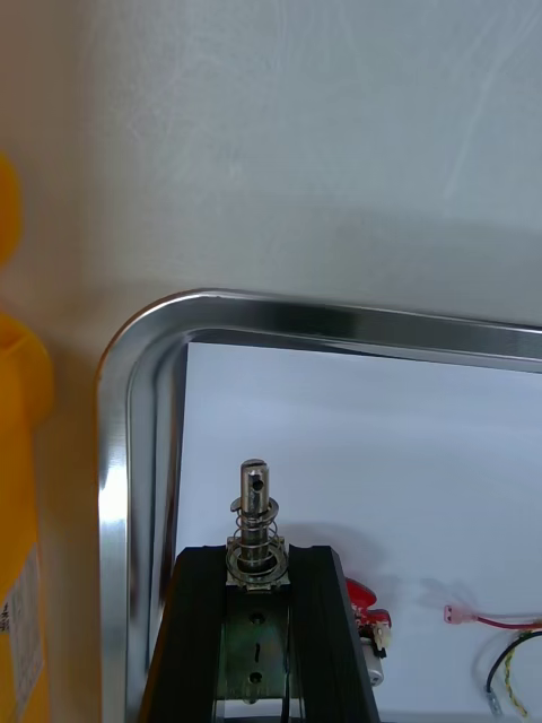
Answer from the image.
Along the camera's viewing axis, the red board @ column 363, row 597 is 7.6 inches out.
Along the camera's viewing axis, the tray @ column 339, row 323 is 5.4 inches out.
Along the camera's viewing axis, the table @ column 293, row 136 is 5.7 inches out.
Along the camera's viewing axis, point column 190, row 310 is 5.3 inches out.
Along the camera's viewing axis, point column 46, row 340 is 6.5 inches out.
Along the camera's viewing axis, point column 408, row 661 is 9.0 inches out.
